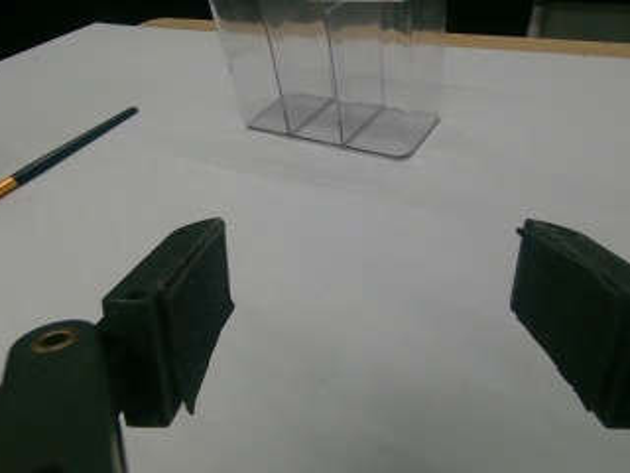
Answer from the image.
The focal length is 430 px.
| camera depth of the spot at pixel (625, 351) | 6.7cm. |
| d(the spot at pixel (56, 215), the spot at pixel (150, 140)) | 8.6cm. |
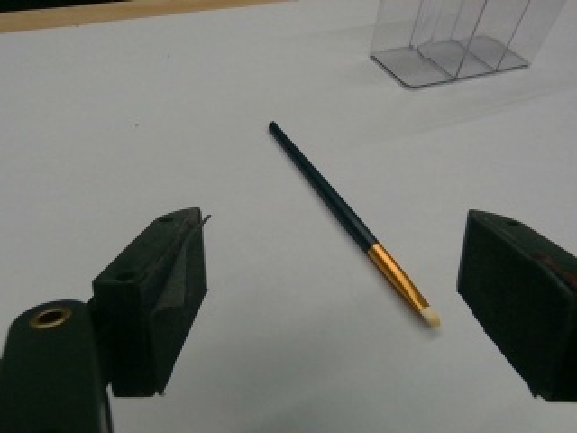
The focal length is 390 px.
| camera depth of the spot at pixel (361, 341) | 15.6cm. |
| d(the spot at pixel (285, 134), the spot at pixel (296, 204)) | 6.1cm. |
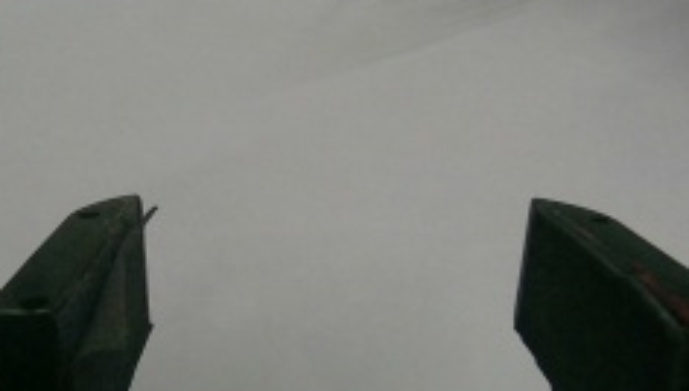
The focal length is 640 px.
| camera depth of the spot at pixel (48, 334) | 6.5cm. |
| d(the spot at pixel (199, 290), the spot at pixel (372, 24)) | 16.3cm. |
